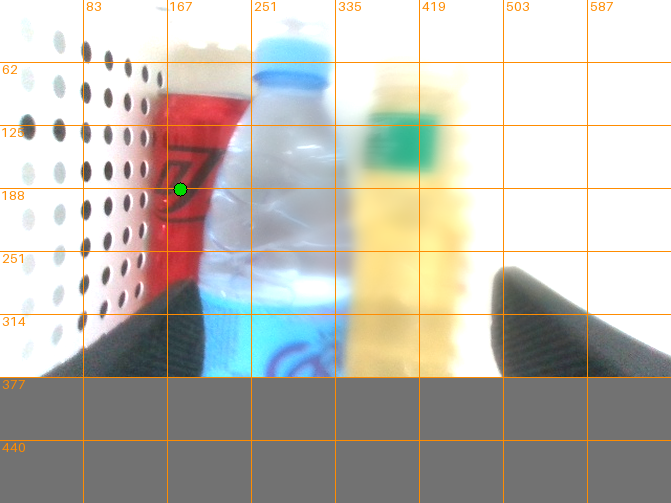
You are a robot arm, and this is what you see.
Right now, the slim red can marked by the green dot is 155 millimetres from the gripper tips.
